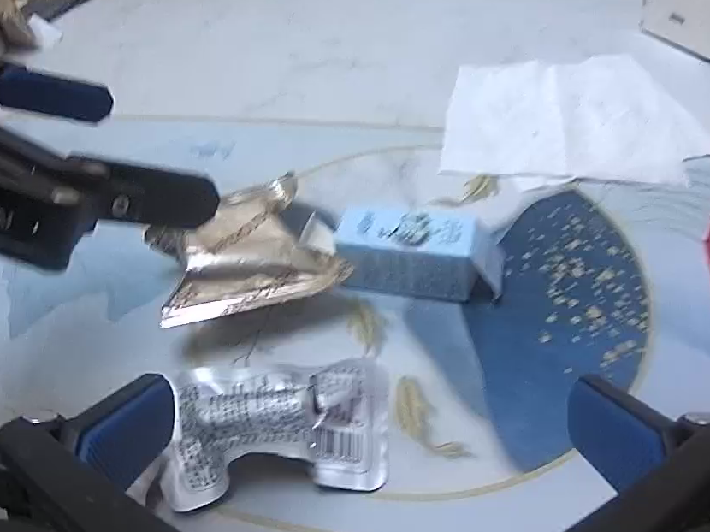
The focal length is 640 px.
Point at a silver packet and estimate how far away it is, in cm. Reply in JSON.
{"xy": [328, 418], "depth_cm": 27.4}
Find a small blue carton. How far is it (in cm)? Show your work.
Position in the image: (413, 252)
Edges: (336, 245), (503, 260)
Size in pixels = √((503 − 336)² + (260 − 245)²) = 168 px
Real size ≈ 8.8 cm
Distance = focal length × real size ÷ size in pixels = 640 × 8.8 ÷ 168 = 33.5 cm
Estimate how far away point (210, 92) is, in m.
0.520
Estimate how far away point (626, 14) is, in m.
0.584
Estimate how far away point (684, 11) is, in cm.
50.2
